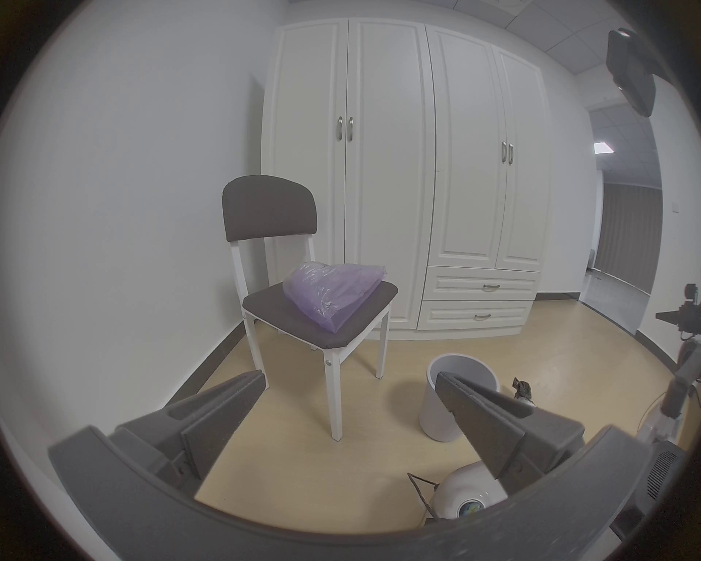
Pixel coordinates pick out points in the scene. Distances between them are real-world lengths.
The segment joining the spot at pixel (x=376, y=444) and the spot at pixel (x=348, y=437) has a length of 4 inches.
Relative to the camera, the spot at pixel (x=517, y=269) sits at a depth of 33 inches.
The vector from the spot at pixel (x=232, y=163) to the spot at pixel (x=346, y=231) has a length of 29 inches.
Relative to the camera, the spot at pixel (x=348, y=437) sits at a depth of 20 inches.
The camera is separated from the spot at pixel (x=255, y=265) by 43 inches.
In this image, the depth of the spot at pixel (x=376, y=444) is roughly 19 inches.
